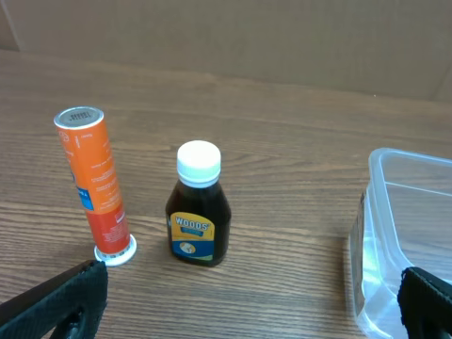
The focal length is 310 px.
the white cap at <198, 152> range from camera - 8 inches
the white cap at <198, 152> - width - 1 inch
